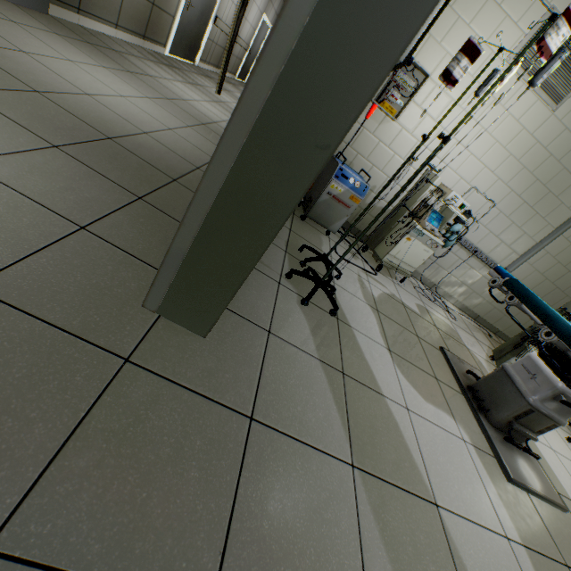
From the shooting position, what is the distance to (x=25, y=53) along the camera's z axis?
7.29 ft

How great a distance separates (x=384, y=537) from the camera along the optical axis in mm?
1062

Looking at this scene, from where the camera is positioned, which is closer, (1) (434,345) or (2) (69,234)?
(2) (69,234)

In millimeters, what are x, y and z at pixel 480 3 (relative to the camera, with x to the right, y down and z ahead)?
(1890, -2737, 2768)

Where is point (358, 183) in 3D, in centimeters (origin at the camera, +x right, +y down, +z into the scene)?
(75, -105, 293)

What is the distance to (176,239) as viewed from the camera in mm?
993

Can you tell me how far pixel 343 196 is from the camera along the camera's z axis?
296cm

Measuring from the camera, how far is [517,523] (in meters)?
1.57

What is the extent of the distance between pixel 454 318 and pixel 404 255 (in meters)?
1.36

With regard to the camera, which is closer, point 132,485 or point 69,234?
point 132,485

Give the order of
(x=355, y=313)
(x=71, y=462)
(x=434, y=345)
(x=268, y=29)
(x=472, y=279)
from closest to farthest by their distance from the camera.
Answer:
(x=71, y=462), (x=355, y=313), (x=434, y=345), (x=472, y=279), (x=268, y=29)

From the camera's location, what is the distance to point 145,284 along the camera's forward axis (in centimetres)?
127

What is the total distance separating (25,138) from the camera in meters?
1.50

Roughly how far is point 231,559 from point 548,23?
234 centimetres

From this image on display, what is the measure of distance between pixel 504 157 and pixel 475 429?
10.4 feet

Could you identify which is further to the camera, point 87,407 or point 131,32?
point 131,32

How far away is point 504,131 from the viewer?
3297 mm

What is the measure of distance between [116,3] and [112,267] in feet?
16.8

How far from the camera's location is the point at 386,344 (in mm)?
2209

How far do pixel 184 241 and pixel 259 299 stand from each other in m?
0.75

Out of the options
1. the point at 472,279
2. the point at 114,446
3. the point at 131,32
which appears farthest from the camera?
the point at 131,32

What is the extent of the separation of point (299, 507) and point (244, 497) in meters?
0.21

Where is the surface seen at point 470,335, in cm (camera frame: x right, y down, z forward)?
(249, 68, 383)
